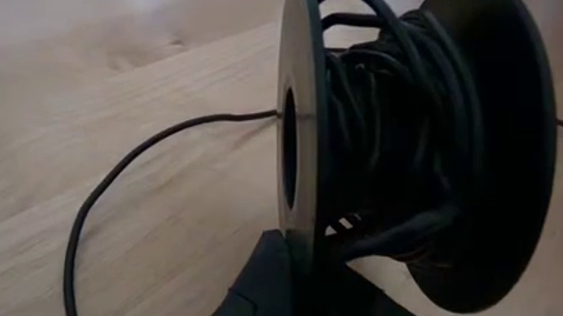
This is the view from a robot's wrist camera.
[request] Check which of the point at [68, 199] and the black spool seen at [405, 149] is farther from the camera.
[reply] point at [68, 199]
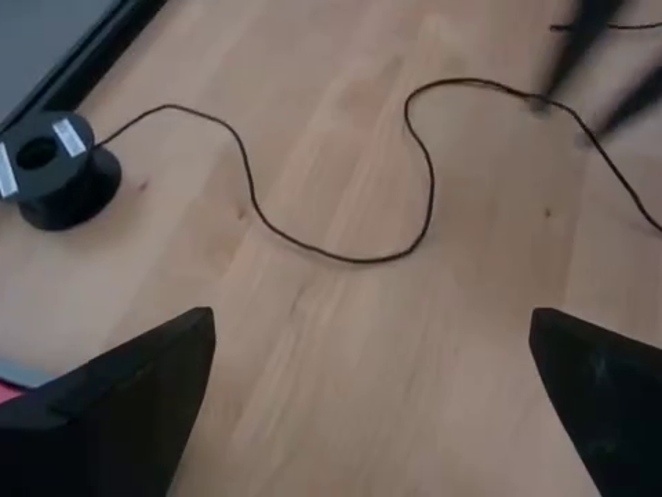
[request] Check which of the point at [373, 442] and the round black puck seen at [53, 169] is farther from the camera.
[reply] round black puck seen at [53, 169]
